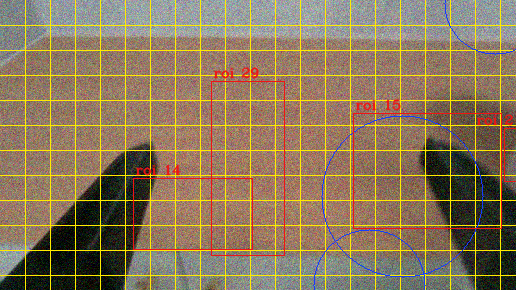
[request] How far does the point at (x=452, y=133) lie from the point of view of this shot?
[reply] about 52.3 cm
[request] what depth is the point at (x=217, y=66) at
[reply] about 71.6 cm
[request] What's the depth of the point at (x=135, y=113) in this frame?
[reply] about 57.1 cm
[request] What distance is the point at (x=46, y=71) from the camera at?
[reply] about 69.8 cm
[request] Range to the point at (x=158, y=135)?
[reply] about 52.3 cm
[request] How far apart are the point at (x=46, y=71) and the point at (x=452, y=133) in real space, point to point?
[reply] about 72.7 cm
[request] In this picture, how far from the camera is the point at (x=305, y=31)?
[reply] about 84.2 cm
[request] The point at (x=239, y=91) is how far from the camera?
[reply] about 62.7 cm
